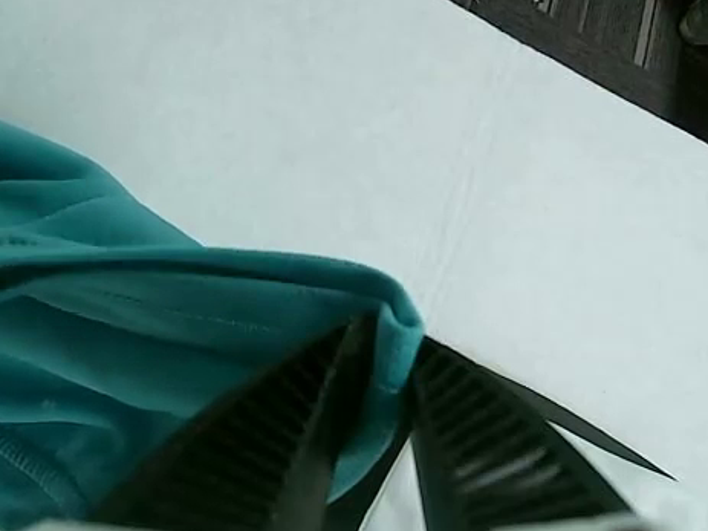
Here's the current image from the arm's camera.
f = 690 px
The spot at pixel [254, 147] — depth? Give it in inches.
12.8 in

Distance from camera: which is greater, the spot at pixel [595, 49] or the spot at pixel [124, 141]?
the spot at pixel [595, 49]

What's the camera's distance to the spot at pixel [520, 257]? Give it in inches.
13.7 in

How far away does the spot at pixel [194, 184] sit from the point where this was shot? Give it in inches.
12.3 in

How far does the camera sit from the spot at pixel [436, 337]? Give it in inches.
12.8 in

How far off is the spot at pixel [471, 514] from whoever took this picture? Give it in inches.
3.3 in

